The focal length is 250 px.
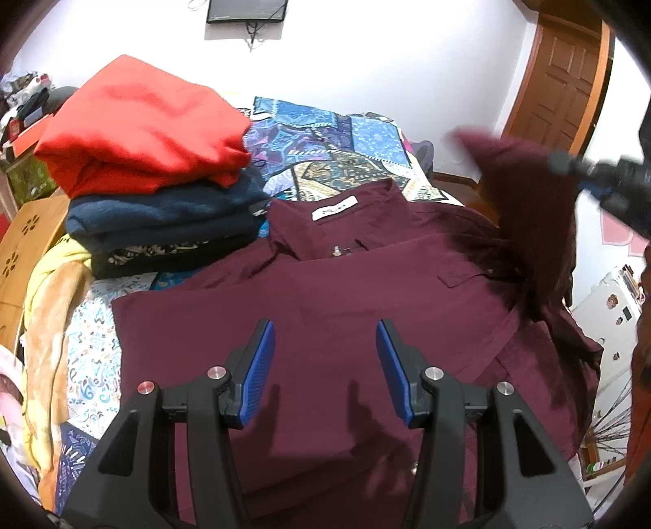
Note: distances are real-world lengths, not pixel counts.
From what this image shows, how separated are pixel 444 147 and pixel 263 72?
57.24 inches

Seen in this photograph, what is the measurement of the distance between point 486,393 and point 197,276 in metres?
0.307

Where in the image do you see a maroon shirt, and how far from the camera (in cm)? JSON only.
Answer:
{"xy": [326, 293], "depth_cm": 24.9}

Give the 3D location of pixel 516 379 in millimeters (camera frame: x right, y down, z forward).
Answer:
(153, 94, 140)

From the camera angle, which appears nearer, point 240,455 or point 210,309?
point 240,455

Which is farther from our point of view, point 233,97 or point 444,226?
point 233,97

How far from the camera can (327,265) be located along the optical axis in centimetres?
27.6

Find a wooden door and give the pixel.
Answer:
(562, 81)

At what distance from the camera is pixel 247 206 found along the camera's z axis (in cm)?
27.3

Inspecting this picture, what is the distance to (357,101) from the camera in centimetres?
129.5

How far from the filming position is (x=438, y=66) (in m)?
1.147

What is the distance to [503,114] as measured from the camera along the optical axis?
145.3 cm

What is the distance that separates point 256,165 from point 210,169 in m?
0.239

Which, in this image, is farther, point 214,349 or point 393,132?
point 393,132

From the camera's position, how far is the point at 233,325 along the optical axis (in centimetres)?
22.5

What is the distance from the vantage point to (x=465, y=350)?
0.178 meters

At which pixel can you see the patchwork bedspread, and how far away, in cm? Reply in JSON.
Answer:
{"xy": [326, 143], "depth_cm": 46.9}

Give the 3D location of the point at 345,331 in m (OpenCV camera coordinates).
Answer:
(0.017, 0.060, 0.209)

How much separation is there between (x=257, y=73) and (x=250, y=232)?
123.5cm

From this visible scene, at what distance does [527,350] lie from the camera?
0.157 meters
